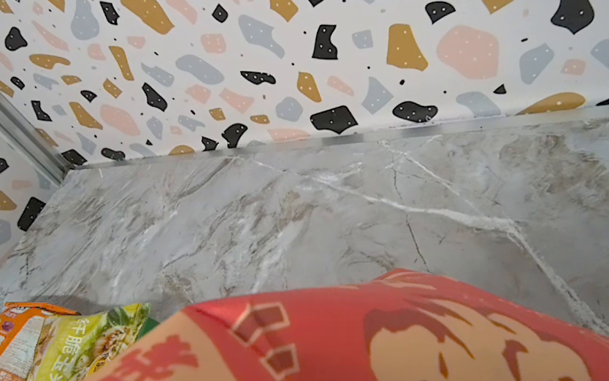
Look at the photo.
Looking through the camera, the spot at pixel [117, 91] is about 68.6 cm away.
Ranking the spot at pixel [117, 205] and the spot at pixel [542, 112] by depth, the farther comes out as the spot at pixel [117, 205].
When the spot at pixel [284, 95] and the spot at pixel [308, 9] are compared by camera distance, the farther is the spot at pixel [284, 95].
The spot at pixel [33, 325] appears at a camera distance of 53.8 cm.
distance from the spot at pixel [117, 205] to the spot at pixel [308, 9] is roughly 37.7 cm
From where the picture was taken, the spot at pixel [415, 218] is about 45.3 cm away.
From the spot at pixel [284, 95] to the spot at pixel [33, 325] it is 37.5 cm.
